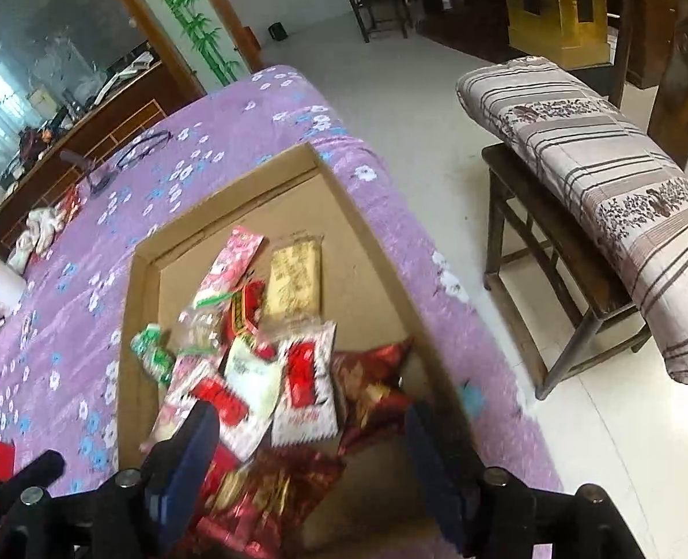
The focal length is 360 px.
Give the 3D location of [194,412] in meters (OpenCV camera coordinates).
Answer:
(-0.047, 0.042, 0.100)

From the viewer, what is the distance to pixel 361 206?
28.8 centimetres

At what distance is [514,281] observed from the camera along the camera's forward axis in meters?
0.977

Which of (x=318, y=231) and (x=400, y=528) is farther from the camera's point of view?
(x=318, y=231)

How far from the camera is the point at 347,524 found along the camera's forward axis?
150mm

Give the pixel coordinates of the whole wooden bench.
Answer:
[545,283]

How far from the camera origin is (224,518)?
140 millimetres

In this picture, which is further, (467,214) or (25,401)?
(467,214)

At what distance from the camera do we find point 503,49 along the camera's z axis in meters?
1.707

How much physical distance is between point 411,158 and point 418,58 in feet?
4.234

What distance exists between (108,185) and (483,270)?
3.397 ft

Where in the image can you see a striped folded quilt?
(620, 201)

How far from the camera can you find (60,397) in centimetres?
28.3

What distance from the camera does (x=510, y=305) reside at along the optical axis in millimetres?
934

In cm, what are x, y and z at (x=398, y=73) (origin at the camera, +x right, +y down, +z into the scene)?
(38.8, -138.2, 206.9)

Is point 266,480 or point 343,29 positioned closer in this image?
point 266,480

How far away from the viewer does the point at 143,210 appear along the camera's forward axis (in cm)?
44.3

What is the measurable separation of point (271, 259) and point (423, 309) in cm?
12.9

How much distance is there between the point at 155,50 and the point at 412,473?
1359 millimetres
